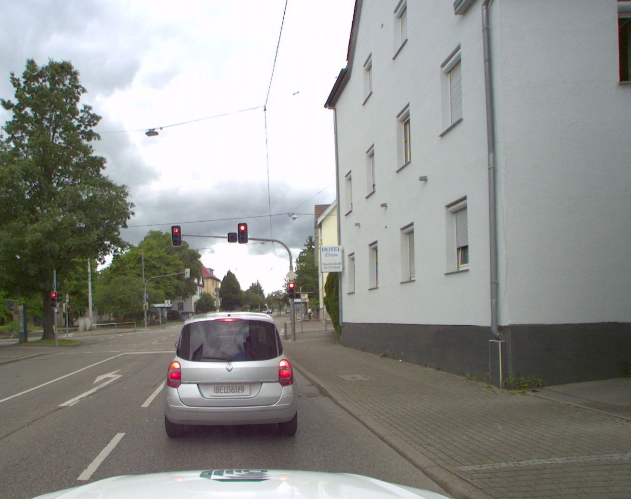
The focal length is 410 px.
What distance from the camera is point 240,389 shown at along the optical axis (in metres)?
4.66

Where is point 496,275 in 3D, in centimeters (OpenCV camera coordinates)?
(300, 50, 797)

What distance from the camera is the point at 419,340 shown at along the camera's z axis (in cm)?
1064

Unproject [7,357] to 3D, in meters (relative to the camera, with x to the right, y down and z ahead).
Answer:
(-12.28, 4.12, 14.13)

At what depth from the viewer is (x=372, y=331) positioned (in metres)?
13.7

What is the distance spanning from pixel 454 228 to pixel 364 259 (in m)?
5.01

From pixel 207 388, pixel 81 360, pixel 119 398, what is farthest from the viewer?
pixel 81 360

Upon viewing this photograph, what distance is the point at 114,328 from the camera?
142ft

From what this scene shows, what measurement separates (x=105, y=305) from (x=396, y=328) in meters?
43.0

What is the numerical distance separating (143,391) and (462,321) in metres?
6.54

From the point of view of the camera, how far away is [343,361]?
11609 mm

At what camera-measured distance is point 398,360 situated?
11.5 meters

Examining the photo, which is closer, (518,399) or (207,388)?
(207,388)

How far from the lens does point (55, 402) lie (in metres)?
6.32

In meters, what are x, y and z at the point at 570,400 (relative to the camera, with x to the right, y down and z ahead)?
(3.53, 2.17, 6.55)

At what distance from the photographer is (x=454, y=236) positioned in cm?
981

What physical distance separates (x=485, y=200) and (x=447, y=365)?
11.2 feet

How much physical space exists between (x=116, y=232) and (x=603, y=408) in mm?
28957

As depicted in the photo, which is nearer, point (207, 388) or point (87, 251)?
point (207, 388)

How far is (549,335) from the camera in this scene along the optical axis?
7.81m

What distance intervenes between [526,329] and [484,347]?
2.64 feet

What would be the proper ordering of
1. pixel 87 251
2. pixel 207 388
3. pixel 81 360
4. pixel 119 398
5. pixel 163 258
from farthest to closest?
pixel 163 258
pixel 87 251
pixel 81 360
pixel 119 398
pixel 207 388

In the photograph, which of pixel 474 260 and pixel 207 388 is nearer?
pixel 207 388
